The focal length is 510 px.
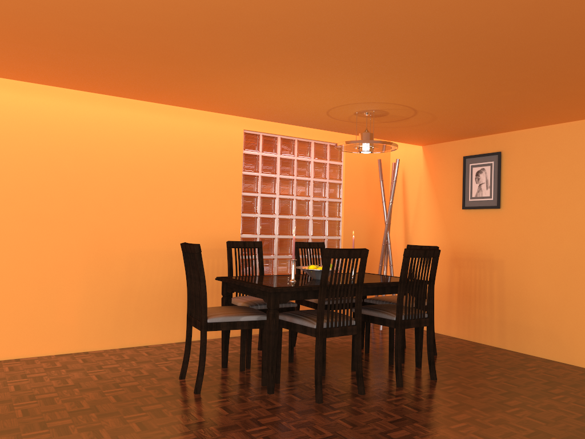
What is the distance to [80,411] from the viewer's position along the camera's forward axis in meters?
2.41

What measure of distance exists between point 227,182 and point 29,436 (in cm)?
243

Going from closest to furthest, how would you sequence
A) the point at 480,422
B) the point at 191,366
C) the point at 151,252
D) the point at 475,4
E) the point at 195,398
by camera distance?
the point at 475,4 → the point at 480,422 → the point at 195,398 → the point at 191,366 → the point at 151,252

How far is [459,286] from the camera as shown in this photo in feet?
14.3

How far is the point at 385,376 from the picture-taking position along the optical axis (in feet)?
10.3

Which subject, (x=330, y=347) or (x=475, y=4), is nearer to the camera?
(x=475, y=4)

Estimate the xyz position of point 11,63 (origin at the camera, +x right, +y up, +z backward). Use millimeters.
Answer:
(-1460, 810, -2635)

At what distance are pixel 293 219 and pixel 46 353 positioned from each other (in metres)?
2.19

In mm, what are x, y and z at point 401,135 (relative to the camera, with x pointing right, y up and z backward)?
(928, 710, -4297)

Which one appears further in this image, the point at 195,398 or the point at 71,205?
the point at 71,205

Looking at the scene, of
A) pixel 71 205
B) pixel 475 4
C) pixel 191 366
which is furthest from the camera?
pixel 71 205

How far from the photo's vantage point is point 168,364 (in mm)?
3275

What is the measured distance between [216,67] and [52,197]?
5.30ft

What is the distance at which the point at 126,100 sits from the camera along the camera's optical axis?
3.70 meters

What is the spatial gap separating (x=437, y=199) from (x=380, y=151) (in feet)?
3.99

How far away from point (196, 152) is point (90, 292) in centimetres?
131

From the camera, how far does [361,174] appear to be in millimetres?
4926

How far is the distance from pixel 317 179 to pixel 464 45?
8.28ft

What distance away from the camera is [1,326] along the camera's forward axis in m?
3.26

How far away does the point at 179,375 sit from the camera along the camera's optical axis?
3.04 meters

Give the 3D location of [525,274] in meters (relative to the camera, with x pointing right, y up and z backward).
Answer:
(1.78, -0.42, -3.86)

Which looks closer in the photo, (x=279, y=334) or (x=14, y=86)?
(x=279, y=334)

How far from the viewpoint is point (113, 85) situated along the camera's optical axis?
9.82 feet
